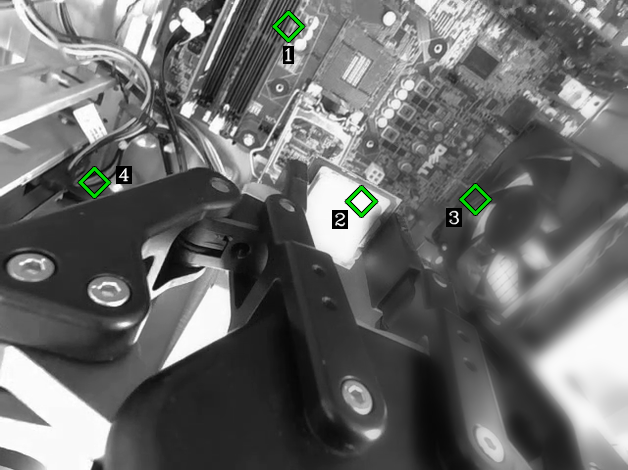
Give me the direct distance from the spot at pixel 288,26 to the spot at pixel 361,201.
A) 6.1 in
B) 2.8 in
A) 6.1 in
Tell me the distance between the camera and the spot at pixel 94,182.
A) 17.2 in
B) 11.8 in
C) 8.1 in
B) 11.8 in
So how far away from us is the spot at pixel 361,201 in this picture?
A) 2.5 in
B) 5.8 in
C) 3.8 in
B) 5.8 in
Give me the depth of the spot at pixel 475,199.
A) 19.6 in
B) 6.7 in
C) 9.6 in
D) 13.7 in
C) 9.6 in
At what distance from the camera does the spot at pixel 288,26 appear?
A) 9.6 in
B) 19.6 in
A) 9.6 in
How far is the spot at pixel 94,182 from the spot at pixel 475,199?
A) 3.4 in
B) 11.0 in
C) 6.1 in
B) 11.0 in
